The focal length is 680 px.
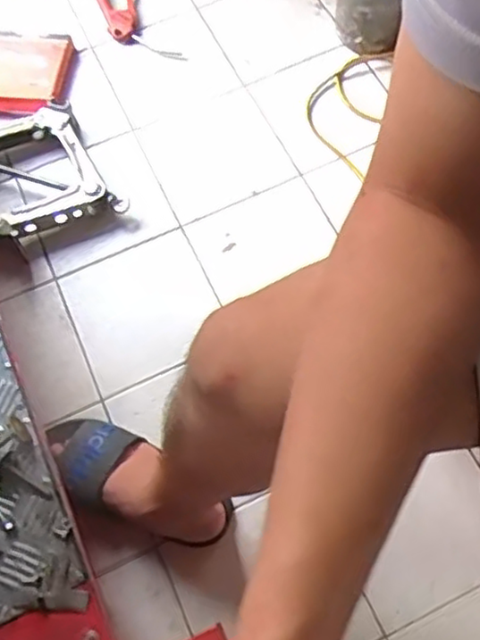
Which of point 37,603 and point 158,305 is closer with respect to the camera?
point 37,603

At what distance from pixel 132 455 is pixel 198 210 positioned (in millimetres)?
382

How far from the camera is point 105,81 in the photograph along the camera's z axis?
1071mm

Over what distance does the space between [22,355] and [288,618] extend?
0.69 metres

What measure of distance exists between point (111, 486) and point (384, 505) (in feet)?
1.75

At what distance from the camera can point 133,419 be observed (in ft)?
2.94

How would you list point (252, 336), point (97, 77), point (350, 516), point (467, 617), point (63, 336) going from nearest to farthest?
point (350, 516), point (252, 336), point (467, 617), point (63, 336), point (97, 77)

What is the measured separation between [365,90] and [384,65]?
0.06 meters

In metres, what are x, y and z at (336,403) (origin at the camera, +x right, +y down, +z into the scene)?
(0.043, 0.037, 0.302)

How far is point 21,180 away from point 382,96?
567mm

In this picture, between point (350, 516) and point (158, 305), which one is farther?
point (158, 305)

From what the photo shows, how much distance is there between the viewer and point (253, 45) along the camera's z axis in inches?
43.51

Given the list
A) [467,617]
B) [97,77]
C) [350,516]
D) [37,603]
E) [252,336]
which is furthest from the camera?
[97,77]

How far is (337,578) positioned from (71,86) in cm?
94.0

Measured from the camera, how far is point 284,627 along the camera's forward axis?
0.27 m

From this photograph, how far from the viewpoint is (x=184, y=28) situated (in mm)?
1126

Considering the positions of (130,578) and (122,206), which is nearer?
(130,578)

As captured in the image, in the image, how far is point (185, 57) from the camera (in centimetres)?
108.4

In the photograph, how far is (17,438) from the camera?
68.2cm

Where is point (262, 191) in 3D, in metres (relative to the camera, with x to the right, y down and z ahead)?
(0.034, -0.196, 1.014)

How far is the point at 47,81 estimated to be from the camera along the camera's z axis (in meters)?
1.08

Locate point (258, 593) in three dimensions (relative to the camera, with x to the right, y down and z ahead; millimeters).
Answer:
(7, 108, 275)

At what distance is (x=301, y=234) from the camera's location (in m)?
0.98
